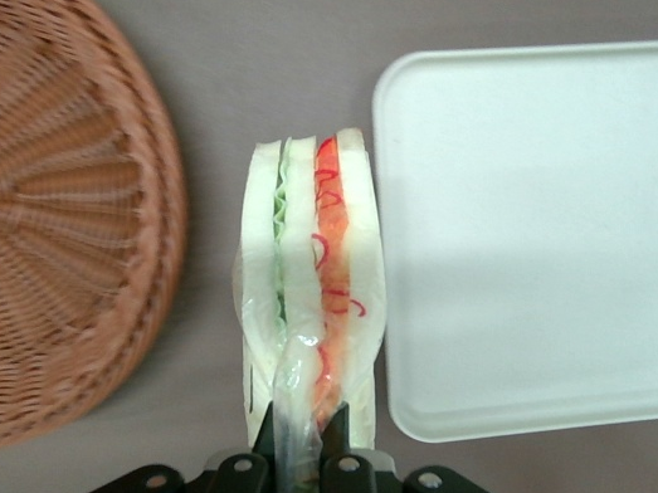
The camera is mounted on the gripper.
Prompt: Let me know the depth of the spot at pixel [369, 265].
Response: 6.3 inches

Prompt: Give a pixel on the reddish-brown wicker basket, and its distance along the optical axis in inches.
Response: [42, 200], 12.0 inches

Prompt: At which pixel can you see a cream tray, and how far away, in inches?
Response: [570, 227], 13.2 inches

